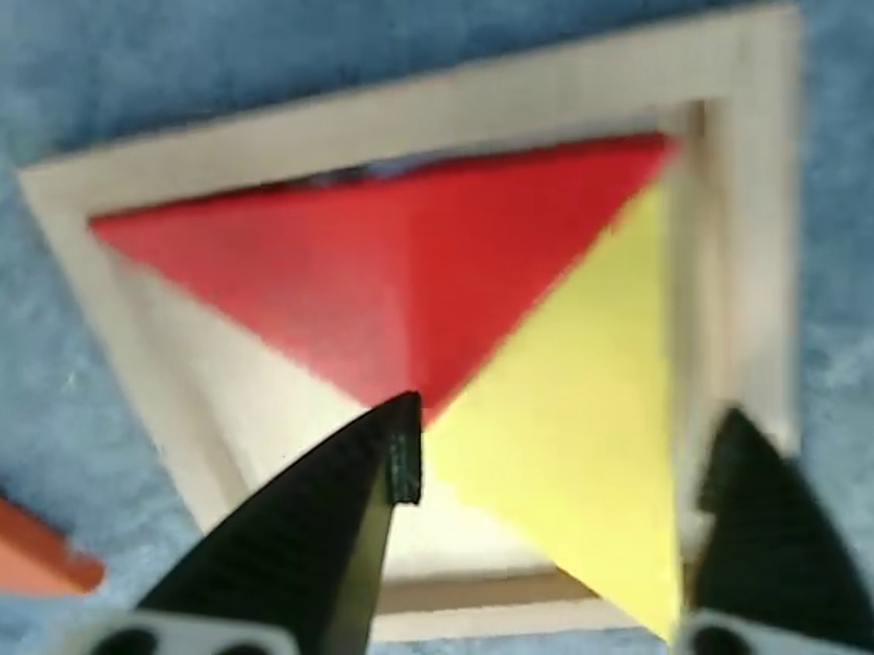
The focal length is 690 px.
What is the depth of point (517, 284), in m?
0.113
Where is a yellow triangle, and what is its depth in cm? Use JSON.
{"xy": [552, 443], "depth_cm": 12.9}
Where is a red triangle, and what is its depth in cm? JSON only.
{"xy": [387, 284], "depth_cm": 11.6}
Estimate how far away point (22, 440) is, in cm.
15.6
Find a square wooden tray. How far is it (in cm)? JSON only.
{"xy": [709, 77], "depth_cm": 9.6}
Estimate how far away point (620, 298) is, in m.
0.113
